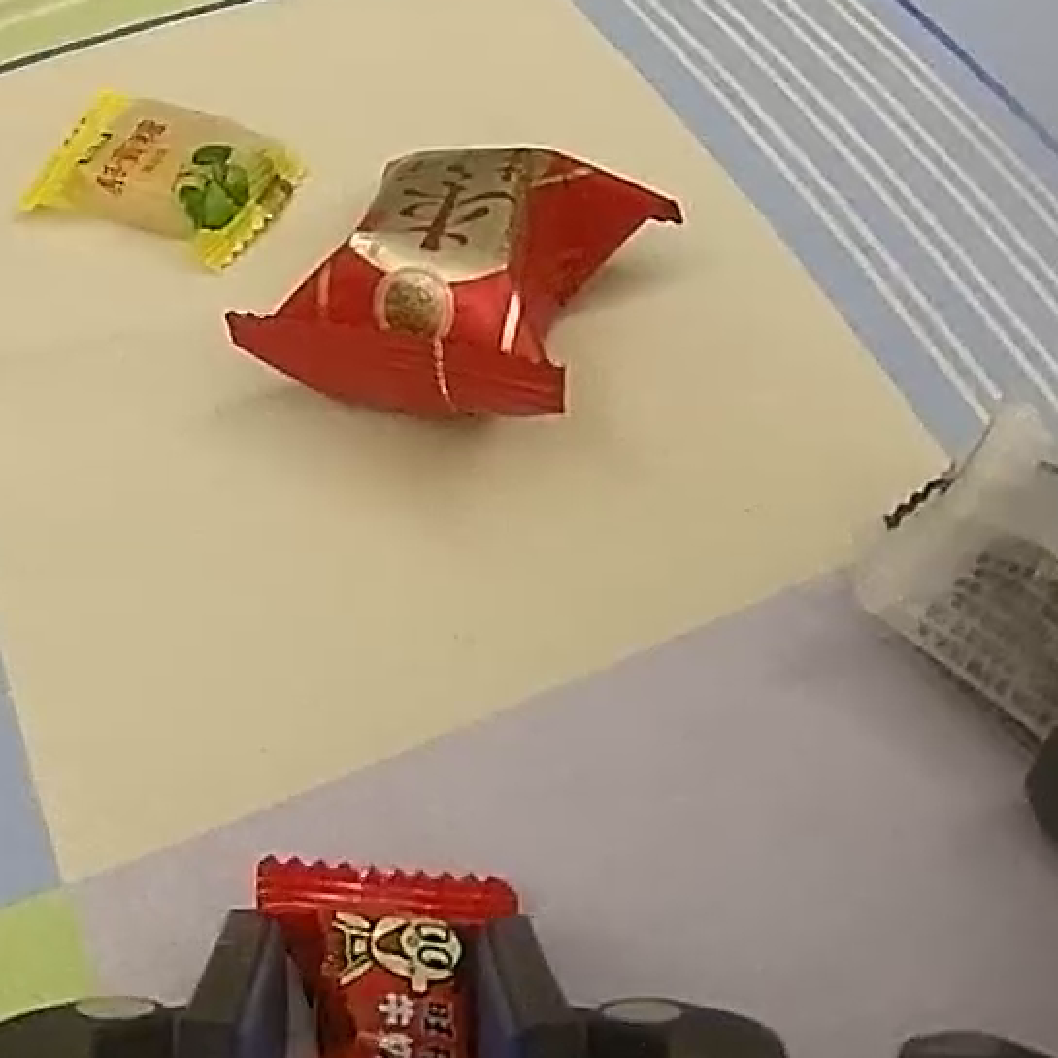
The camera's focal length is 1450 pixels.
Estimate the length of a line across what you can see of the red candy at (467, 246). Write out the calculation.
Actual span: about 4.6 cm
Endpoints: (370, 404), (528, 148)
Span in the image = sqrt((528 - 370)^2 + (404 - 148)^2) = 301 px
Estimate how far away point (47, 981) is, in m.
0.174
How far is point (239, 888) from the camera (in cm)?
18.1
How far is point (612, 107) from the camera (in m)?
0.265
